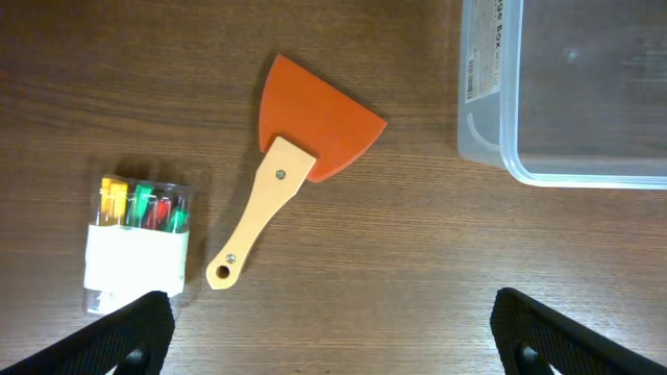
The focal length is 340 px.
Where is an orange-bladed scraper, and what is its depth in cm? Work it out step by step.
Pixel: (320, 129)
Edge pixels: (209, 282), (333, 88)
Span in the image = √((333 − 209)² + (282 − 88)²) = 230 px
True span ≈ 17.6 cm
Depth = focal length × true span / span in the image = 340 × 17.6 / 230 = 26.0 cm
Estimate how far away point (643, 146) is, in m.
0.269
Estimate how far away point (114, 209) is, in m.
0.252
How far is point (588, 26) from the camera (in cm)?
25.9
